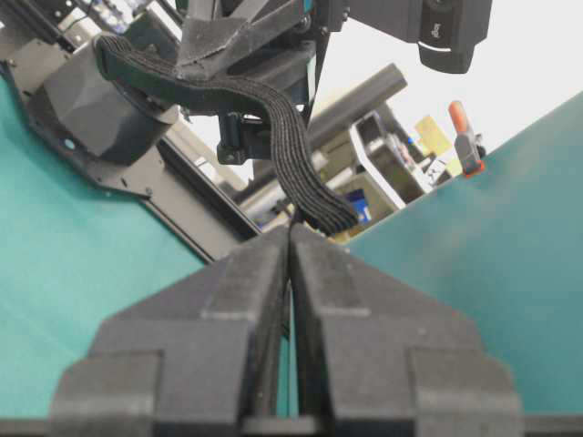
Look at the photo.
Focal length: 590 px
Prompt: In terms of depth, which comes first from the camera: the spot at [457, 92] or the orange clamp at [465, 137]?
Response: The orange clamp at [465, 137].

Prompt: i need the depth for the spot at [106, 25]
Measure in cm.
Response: 113.4 cm.

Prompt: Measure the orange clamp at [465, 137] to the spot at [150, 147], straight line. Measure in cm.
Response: 48.1 cm.

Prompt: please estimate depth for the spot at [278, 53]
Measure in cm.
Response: 25.7 cm.

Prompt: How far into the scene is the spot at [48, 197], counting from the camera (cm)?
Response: 55.7 cm.

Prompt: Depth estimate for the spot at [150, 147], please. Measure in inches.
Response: 27.0 in.

